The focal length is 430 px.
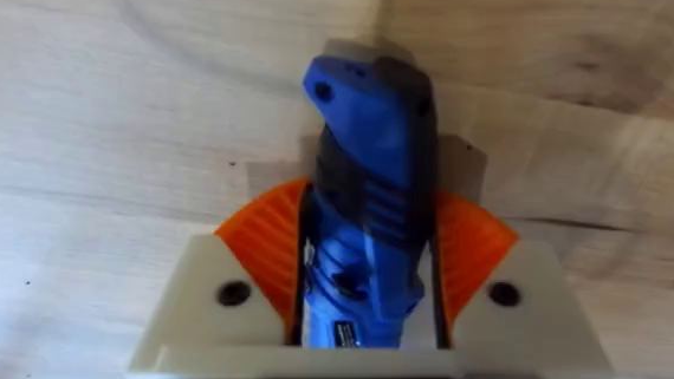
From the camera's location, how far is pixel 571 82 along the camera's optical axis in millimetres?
164

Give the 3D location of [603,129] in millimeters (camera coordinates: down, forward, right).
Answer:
(-25, 174, 110)

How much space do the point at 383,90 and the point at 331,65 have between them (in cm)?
2.3

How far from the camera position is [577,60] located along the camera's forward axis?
159mm

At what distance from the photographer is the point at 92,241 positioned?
0.23 meters

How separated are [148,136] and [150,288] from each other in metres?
0.10

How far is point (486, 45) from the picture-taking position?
0.521ft

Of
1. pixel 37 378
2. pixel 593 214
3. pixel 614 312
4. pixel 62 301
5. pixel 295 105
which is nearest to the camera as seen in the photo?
pixel 295 105

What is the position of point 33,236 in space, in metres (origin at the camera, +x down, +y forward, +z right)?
(0.024, 0.229, -0.155)

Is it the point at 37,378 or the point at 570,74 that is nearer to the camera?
the point at 570,74

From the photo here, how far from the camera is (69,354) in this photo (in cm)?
28.7

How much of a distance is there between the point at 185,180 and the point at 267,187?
38 mm

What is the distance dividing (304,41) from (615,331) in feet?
0.77

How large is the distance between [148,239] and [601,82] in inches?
8.60

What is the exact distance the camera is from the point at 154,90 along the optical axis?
179 mm

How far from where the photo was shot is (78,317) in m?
0.27

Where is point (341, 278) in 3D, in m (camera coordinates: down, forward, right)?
(0.038, 0.185, 0.002)

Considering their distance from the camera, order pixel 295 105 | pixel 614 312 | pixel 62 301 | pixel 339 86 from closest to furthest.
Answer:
pixel 339 86 < pixel 295 105 < pixel 614 312 < pixel 62 301

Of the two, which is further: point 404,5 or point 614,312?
point 614,312

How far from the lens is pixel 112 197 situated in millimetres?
211

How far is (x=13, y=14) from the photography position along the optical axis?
6.52 inches

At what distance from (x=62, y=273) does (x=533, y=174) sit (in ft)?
0.82
